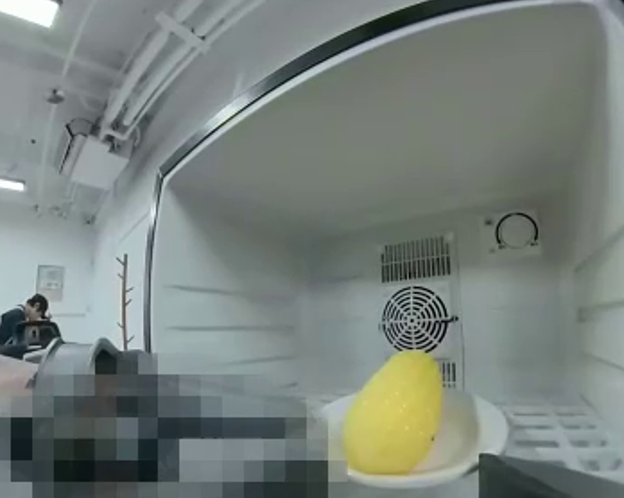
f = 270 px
Which is farther out, point (266, 117) or point (230, 273)? Point (230, 273).
i need the depth for point (598, 439)
A rough figure will do. Approximately 3 in.
At what distance from the camera does point (513, 162) appear? A rough figure will do. Approximately 7 in.
What's the distance from my viewpoint to point (363, 90)? A rough figure will do. Approximately 7 in.
Measure point (513, 162) to point (524, 235), straight line. A rough figure will do. Approximately 3 in.
Checking: how far is point (244, 246) from my camera right now? A rough figure will do. Approximately 13 in.
